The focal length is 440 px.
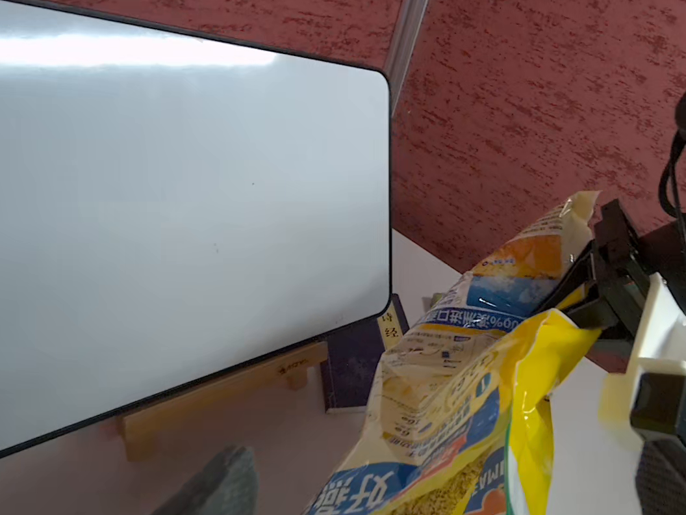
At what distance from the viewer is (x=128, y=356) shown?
1.396 ft

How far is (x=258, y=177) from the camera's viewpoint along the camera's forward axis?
0.463 m

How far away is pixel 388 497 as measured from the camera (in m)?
0.207

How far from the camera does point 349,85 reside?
1.664ft

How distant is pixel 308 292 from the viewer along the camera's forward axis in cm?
52.3

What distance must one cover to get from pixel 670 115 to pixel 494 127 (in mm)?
293

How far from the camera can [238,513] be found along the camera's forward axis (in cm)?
10.2

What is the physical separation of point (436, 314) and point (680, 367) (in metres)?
0.187

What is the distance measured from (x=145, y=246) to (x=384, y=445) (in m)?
0.273

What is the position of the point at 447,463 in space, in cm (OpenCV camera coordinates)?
(4.7, 8.4, 19.5)

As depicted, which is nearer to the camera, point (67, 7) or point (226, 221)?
point (67, 7)

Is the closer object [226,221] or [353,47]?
[226,221]

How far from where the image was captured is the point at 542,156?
714mm

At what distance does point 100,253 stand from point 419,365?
0.862 feet

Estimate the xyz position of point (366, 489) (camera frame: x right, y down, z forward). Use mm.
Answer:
(14, 101, 219)

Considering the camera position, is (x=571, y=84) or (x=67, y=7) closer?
(x=67, y=7)

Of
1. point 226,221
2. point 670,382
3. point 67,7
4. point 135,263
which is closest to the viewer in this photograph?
point 670,382

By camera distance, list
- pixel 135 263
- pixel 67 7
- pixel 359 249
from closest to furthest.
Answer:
pixel 67 7
pixel 135 263
pixel 359 249

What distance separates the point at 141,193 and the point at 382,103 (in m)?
0.280

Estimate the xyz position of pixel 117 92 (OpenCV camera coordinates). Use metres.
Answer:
(-0.168, -0.123, 0.383)

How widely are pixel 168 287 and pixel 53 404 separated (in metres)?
0.105

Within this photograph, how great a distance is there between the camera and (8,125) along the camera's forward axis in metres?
0.352

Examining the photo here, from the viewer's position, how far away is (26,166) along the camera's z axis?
1.188ft
